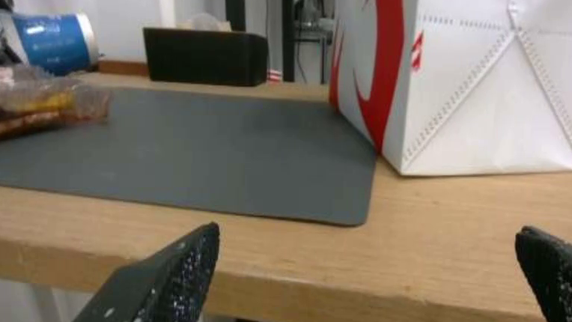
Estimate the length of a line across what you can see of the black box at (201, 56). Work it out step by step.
True size ≈ 24.0 cm
Edges: (147, 54), (266, 60)
Size in the image = √((266 − 147)² + (60 − 54)²) = 119 px
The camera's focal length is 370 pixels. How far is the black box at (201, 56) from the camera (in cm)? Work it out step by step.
Depth = focal length × true size / size in the image = 370 × 24.0 / 119 = 74.6 cm
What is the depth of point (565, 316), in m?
0.10
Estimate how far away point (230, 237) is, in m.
0.22
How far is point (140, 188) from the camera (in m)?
0.28
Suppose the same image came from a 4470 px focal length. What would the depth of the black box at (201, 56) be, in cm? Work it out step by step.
Depth = focal length × true size / size in the image = 4470 × 24.0 / 119 = 901.5 cm
